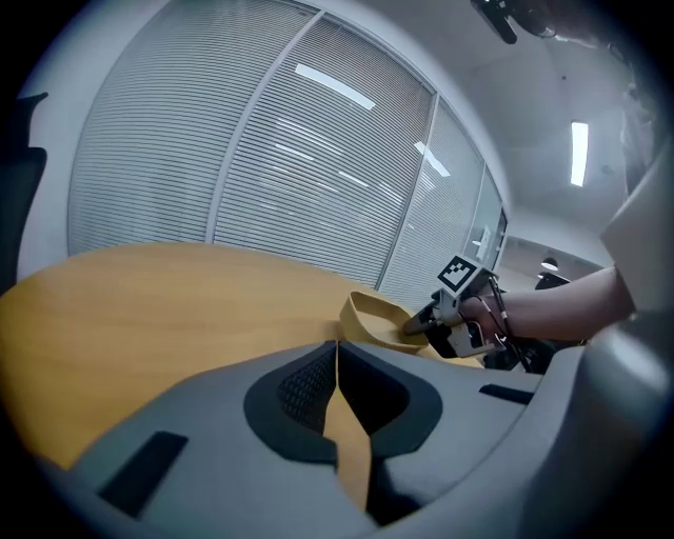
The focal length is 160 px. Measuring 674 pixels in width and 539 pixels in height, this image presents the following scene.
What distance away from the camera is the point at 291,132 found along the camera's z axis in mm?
682

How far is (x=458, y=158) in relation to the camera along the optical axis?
1.26 metres

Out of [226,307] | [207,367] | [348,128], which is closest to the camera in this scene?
[207,367]

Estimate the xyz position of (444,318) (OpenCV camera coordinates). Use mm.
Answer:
(166, 78, 215)

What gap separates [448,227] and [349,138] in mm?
1336

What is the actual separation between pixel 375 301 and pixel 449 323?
0.512ft

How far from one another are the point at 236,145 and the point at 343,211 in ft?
2.31

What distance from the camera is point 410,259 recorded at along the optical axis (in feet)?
4.45

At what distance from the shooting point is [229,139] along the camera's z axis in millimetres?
567

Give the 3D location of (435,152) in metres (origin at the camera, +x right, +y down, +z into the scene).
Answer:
(0.875, -1.051, 1.111)

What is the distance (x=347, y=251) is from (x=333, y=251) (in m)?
0.10

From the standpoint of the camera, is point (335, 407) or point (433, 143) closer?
point (335, 407)

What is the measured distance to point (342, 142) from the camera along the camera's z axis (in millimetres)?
813

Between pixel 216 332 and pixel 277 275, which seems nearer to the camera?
pixel 216 332

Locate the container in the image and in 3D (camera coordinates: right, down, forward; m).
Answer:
[372, 313], at (0.076, 0.100, 0.343)

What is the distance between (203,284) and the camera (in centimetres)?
30.0

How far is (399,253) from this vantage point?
127.4 cm

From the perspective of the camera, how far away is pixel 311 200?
859 millimetres
